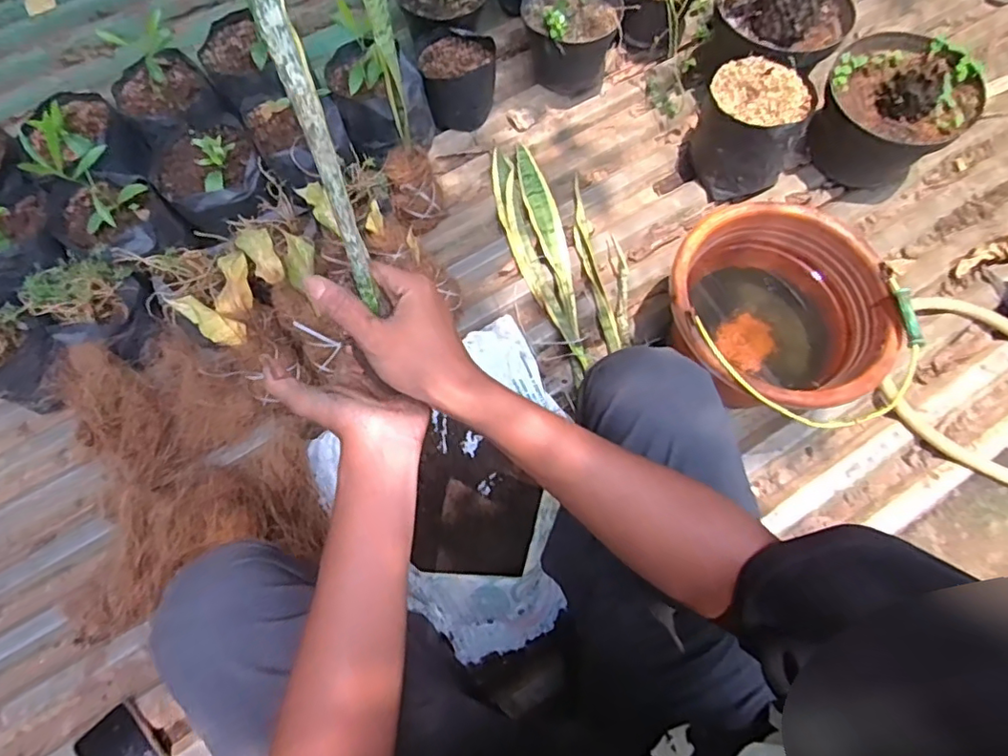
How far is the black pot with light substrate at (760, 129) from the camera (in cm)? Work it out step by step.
Edge pixels: (775, 60), (715, 202)
Real span: about 25.0 cm
Apparent span = sqrt((775 - 715)^2 + (202 - 60)^2) = 154 px
Focal length: about 570 px
Depth = focal length * real span / apparent span = 570 * 25.0 / 154 = 92.5 cm
